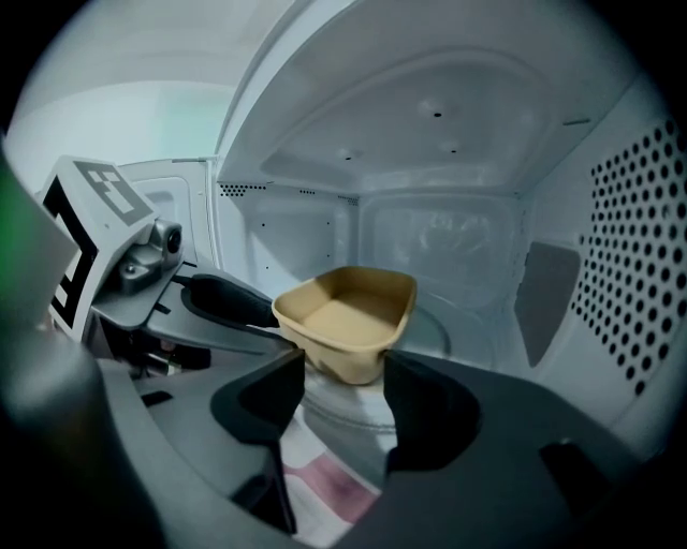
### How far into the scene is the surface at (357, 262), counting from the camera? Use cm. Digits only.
35.3

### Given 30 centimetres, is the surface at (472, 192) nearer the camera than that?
yes

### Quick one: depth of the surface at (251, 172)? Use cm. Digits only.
13.4

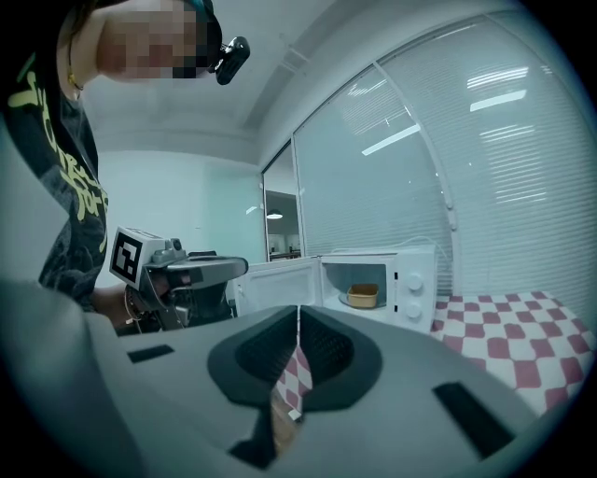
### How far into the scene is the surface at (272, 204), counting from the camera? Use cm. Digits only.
220.9

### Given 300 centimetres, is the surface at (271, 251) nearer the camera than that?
yes

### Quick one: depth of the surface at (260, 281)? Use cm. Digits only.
44.8

